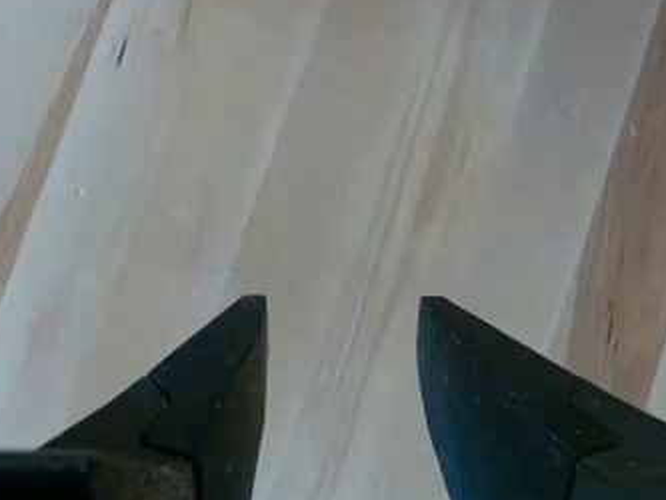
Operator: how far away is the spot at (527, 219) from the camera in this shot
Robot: Roughly 27.5 cm
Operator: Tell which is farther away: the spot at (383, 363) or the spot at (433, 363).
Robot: The spot at (383, 363)
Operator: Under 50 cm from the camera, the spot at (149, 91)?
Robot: Yes
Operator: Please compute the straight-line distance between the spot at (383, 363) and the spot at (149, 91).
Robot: Roughly 15.2 cm
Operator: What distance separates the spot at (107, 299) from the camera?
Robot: Roughly 27.0 cm
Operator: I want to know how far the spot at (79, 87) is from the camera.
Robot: Roughly 27.0 cm
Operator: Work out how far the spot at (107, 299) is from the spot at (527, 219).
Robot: Roughly 17.9 cm
